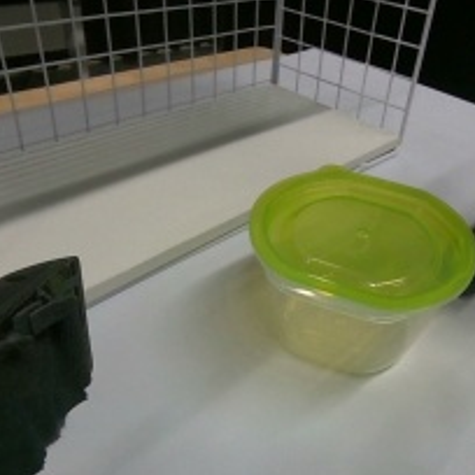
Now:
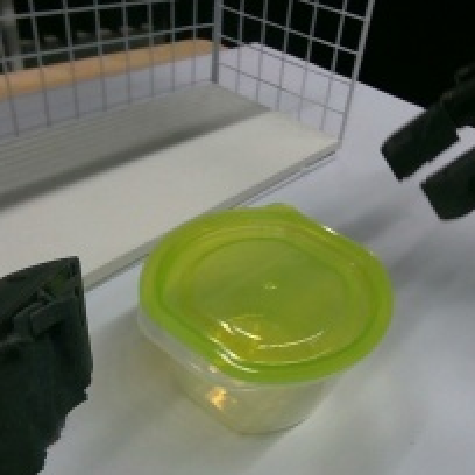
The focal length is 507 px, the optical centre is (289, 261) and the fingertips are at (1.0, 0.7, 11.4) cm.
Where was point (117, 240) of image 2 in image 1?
[183, 226]
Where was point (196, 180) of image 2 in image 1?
[258, 172]
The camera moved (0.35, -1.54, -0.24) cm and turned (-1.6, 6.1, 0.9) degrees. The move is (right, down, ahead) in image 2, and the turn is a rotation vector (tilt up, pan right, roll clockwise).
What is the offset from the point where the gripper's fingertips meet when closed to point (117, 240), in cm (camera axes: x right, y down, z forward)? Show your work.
Same point in image 1: (183, 226)
Lens distortion: small
With the camera's turn undone = (183, 226) rotated by (1.6, -6.1, -0.9) degrees = (124, 213)
Disparity in y = 213 − 240 = -27 px
Pixels from centre = 213 − 261 = -48 px
Depth = (focal length × move down − pixels from centre × move ahead) / disparity = (507 × (-1.54) − (-48) × (-0.24)) / (-27) = (-780.78 − 11.52) / (-27) = -792.3 / (-27) = 29.3 cm
Right of the camera = (x − centre x) × depth / focal length = (117 − 289) × 29.3 / 507 = -9.9 cm
Down from the camera = (y − centre y) × depth / focal length = (240 − 261) × 29.3 / 507 = -1.2 cm
From the fingertips = (right, down, depth) − fingertips = (-9.9, -1.2, 29.3) − (1.0, 0.7, 11.4) = (-10.9, -1.9, 17.9) cm
Is that point where the fingertips would close? no
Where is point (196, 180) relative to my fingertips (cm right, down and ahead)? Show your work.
Same point in image 1: (258, 172)
Lens distortion: small
With the camera's turn undone = (258, 172) rotated by (1.6, -6.1, -0.9) degrees = (201, 157)
Disparity in y = 157 − 180 = -23 px
Pixels from centre = 157 − 261 = -104 px
Depth = (focal length × move down − pixels from centre × move ahead) / disparity = (507 × (-1.54) − (-104) × (-0.24)) / (-23) = (-780.78 − 24.96) / (-23) = -805.74 / (-23) = 35.0 cm
Right of the camera = (x − centre x) × depth / focal length = (196 − 289) × 35.0 / 507 = -6.4 cm
Down from the camera = (y − centre y) × depth / focal length = (180 − 261) × 35.0 / 507 = -5.6 cm
From the fingertips = (right, down, depth) − fingertips = (-6.4, -5.6, 35.0) − (1.0, 0.7, 11.4) = (-7.4, -6.3, 23.6) cm
Is that point where the fingertips would close? no
